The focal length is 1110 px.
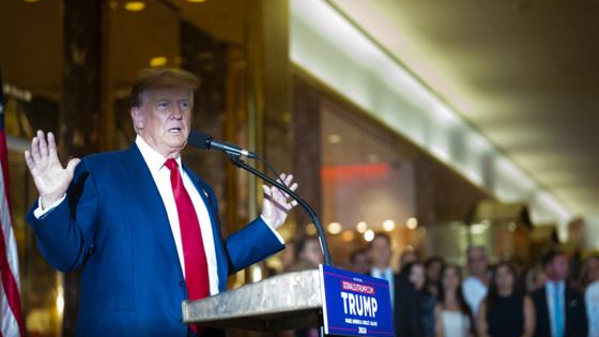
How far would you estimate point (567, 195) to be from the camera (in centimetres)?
2271

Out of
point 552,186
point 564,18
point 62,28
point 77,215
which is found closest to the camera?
point 77,215

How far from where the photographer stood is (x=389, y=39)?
11279mm

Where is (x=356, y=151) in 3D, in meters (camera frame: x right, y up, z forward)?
(0.60, 0.18, 11.66)

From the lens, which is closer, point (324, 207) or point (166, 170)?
point (166, 170)

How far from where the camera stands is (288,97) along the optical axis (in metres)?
8.30

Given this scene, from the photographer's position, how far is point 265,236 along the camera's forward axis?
3.54 metres

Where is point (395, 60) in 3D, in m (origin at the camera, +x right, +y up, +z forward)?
(1.04, 1.17, 12.11)

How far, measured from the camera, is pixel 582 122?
15.3 metres

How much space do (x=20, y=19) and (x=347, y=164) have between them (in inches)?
208

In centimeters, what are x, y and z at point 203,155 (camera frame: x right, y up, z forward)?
(-68, 9, 787)

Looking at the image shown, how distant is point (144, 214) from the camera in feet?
10.4

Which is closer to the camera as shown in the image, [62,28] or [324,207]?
[62,28]

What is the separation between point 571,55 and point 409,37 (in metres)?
1.82

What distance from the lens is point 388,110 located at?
1232cm

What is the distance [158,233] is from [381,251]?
5224 millimetres

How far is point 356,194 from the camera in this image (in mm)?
12449

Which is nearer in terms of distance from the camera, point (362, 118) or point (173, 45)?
point (173, 45)

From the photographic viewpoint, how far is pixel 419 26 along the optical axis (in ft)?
35.3

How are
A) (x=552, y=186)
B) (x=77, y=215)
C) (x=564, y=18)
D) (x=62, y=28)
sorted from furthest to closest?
(x=552, y=186), (x=564, y=18), (x=62, y=28), (x=77, y=215)

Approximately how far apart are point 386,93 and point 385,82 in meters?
0.13

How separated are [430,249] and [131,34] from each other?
738 cm

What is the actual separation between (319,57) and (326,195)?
6.17ft
